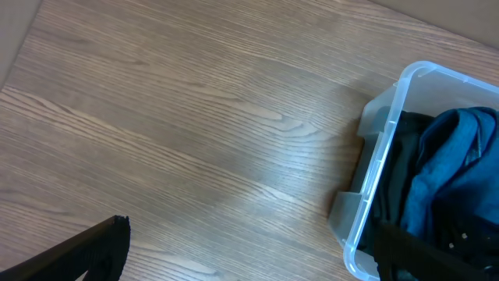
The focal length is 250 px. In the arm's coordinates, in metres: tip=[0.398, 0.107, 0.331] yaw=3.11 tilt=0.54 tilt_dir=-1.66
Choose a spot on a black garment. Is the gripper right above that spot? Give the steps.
Black garment: pixel (399, 168)
Going straight down, the gripper lands at: (242, 177)
Gap right in the image ≈ 0.199 m
Gap up in the image ≈ 0.019 m
Image right, in the arm's axes = (cos(yaw), sin(yaw)) = (cos(3.11), sin(3.11)) = (-1.000, 0.032)
Image up, in the arm's axes = (-sin(yaw), cos(yaw)) = (-0.032, -1.000)
Move = gap right × image right + gap up × image up = 0.199 × (-1.000, 0.032) + 0.019 × (-0.032, -1.000) = (-0.200, -0.013) m
Target = tip + move = (0.398, 0.107) + (-0.200, -0.013) = (0.198, 0.094) m
Length of the move = √((-0.200)² + (-0.013)²) = 0.200 m
Lined up (within 0.02 m)? 0.200 ≥ 0.02, so no
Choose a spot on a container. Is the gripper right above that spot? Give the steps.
Container: pixel (432, 90)
Going straight down, the gripper lands at: (242, 177)
Gap right in the image ≈ 0.262 m
Gap up in the image ≈ 0.129 m
Image right, in the arm's axes = (cos(yaw), sin(yaw)) = (cos(3.11), sin(3.11)) = (-1.000, 0.032)
Image up, in the arm's axes = (-sin(yaw), cos(yaw)) = (-0.032, -1.000)
Move = gap right × image right + gap up × image up = 0.262 × (-1.000, 0.032) + 0.129 × (-0.032, -1.000) = (-0.266, -0.121) m
Target = tip + move = (0.398, 0.107) + (-0.266, -0.121) = (0.132, -0.014) m
Length of the move = √((-0.266)² + (-0.121)²) = 0.292 m
Lined up (within 0.02 m)? 0.292 ≥ 0.02, so no
